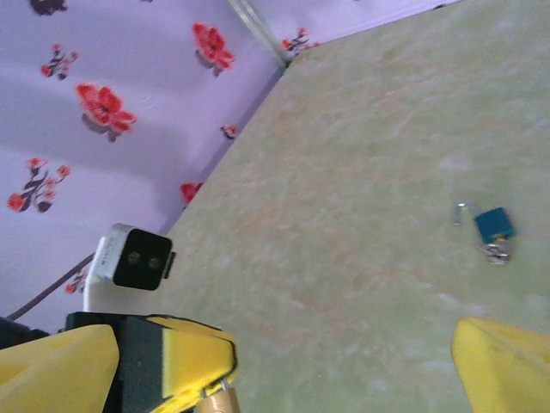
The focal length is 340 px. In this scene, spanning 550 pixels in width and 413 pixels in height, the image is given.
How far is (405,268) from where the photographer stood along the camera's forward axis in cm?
31.3

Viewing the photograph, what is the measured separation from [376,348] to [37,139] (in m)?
0.65

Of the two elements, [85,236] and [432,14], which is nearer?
[432,14]

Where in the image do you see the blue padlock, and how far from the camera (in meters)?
[492,224], 0.276 meters

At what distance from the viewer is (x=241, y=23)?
0.79 m

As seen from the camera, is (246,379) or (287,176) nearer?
(246,379)

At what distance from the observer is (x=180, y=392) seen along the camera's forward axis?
17.6 cm

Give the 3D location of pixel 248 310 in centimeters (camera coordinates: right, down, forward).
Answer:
(-3.5, 12.6, 41.0)

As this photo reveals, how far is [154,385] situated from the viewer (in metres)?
0.18

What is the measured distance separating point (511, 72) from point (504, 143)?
10.4 centimetres

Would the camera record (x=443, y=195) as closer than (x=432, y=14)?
Yes

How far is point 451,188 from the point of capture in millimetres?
331

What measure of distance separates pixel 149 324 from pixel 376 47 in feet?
1.89

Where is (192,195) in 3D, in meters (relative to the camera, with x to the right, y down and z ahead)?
(-0.200, -0.027, 0.786)

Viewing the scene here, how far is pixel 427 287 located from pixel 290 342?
0.482ft

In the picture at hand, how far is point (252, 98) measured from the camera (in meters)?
0.84

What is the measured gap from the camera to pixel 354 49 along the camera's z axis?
629mm

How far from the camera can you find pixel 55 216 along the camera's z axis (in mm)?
629
